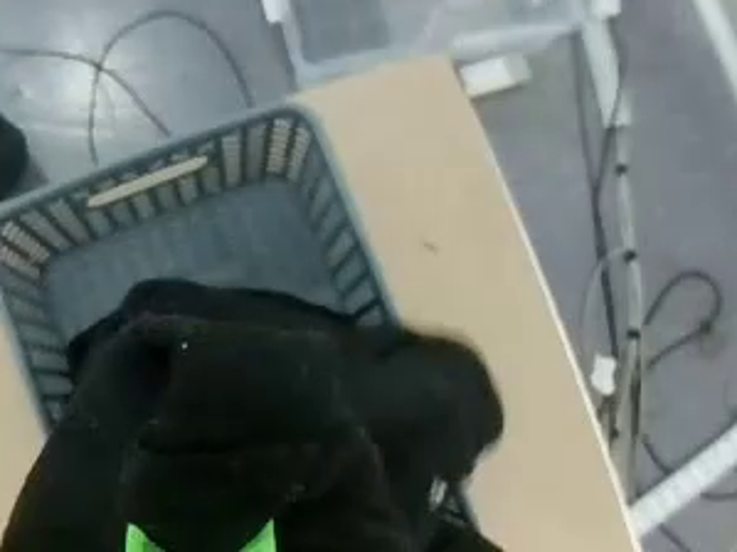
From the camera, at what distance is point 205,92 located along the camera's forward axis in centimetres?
157.9

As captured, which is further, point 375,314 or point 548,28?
point 548,28

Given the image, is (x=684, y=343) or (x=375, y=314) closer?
(x=375, y=314)

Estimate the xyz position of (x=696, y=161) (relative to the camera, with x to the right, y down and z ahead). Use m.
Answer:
(0.656, -0.233, 1.708)

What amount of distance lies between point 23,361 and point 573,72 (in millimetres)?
1414

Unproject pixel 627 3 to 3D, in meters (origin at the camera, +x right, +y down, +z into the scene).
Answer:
(0.539, -0.558, 1.743)

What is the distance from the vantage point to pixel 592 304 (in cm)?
162.5

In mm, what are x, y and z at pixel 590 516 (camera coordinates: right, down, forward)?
(172, 179, 656)

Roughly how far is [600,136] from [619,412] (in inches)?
20.42

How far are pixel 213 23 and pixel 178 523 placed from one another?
1.586 m

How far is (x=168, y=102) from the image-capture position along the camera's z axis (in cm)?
156.8

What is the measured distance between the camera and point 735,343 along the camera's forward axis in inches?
65.26

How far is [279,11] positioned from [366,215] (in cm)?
94.2

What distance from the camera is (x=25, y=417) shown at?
0.607m

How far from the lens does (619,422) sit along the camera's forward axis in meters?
1.596

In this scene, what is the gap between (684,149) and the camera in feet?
5.600

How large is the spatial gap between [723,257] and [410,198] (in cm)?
121.4

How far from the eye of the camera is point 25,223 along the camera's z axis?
52.9 centimetres

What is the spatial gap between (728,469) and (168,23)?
1.346 metres

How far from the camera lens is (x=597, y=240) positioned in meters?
1.645
